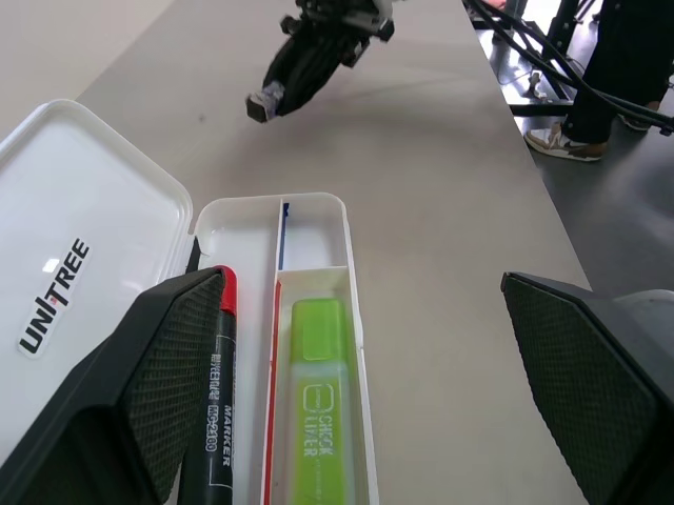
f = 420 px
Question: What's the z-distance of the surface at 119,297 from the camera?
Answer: 16.5 centimetres.

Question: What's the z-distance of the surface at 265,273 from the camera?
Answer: 22.0 centimetres.

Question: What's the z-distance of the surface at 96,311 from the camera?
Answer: 15.3 centimetres.

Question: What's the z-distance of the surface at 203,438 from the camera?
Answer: 15.3 centimetres.

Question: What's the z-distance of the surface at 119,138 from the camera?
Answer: 19.1 centimetres.

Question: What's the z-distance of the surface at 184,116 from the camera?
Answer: 33.5 centimetres.

